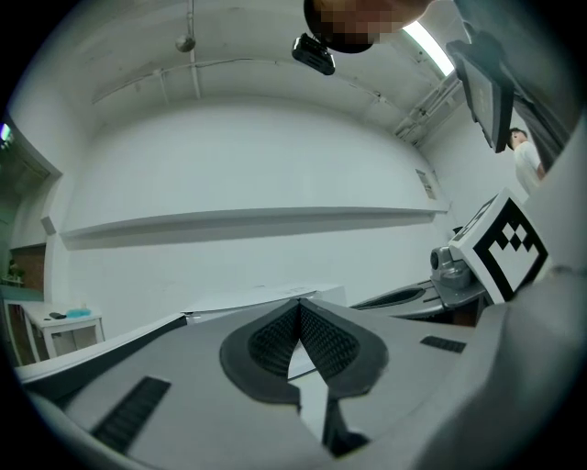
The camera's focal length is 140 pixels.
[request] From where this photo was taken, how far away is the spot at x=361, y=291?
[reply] Roughly 100.6 cm
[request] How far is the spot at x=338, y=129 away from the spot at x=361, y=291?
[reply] Roughly 165.6 cm
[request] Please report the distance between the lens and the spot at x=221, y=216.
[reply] Roughly 83.1 cm
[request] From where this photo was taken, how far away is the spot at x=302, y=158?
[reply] Roughly 102.5 cm
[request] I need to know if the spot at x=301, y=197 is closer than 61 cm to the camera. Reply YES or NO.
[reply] NO
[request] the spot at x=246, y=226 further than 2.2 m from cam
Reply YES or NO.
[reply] NO
